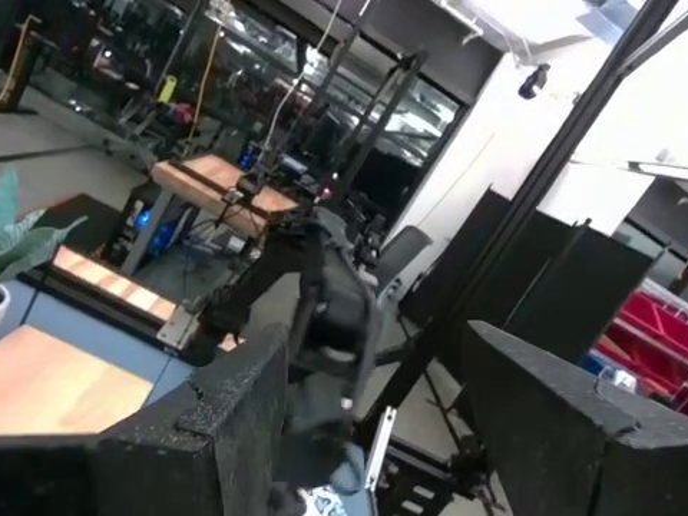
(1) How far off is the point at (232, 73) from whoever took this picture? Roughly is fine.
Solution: 14 ft
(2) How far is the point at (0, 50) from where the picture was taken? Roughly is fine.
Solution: 12 ft
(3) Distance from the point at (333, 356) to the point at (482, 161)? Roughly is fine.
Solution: 16 ft
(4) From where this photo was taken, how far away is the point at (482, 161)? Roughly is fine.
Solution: 17 ft
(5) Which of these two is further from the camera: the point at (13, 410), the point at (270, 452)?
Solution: The point at (13, 410)
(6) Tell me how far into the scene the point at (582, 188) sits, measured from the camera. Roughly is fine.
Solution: 13 ft
